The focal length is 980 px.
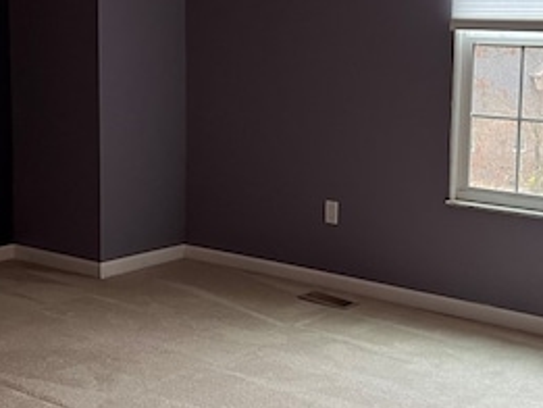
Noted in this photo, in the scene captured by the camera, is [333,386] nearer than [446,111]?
Yes

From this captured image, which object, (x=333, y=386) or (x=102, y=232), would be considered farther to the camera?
(x=102, y=232)

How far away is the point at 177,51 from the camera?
5.32 metres

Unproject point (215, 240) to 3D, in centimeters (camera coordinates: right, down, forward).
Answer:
(-30, 19, 541)

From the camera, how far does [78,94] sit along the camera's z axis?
5055 millimetres

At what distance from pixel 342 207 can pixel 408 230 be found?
39cm

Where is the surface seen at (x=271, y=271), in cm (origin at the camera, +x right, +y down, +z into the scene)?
(1, 35, 517)

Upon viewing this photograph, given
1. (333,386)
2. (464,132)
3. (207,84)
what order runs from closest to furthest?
(333,386), (464,132), (207,84)

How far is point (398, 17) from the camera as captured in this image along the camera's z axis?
177 inches

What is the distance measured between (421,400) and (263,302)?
1317mm

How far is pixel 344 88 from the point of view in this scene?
475 cm

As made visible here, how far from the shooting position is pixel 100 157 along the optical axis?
5027 millimetres

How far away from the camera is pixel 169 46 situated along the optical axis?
5274 millimetres

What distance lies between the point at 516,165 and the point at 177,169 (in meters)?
1.98

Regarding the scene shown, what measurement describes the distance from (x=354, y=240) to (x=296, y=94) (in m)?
0.79

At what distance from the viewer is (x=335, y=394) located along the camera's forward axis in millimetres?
3601

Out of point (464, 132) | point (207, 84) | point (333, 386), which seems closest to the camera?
point (333, 386)

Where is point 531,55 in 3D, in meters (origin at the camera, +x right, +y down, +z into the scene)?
(1.13, -0.65, 4.15)

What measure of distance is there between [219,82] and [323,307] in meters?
1.39

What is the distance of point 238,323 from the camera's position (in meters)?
4.41

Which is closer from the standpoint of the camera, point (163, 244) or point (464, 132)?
point (464, 132)

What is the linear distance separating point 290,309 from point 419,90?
118 centimetres

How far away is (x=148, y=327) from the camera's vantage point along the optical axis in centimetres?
436
